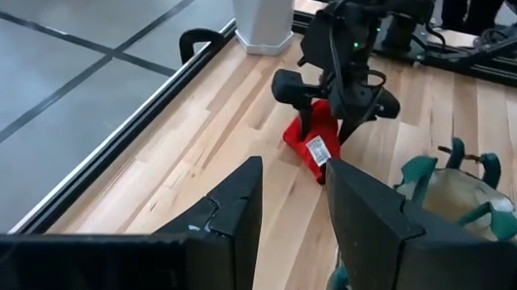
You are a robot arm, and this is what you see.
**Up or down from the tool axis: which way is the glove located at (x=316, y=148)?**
It's down in the gripper's frame.

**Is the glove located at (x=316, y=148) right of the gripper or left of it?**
Pretty sure it's right.

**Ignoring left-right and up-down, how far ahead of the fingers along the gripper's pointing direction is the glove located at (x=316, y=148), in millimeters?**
The glove located at (x=316, y=148): 331 mm.

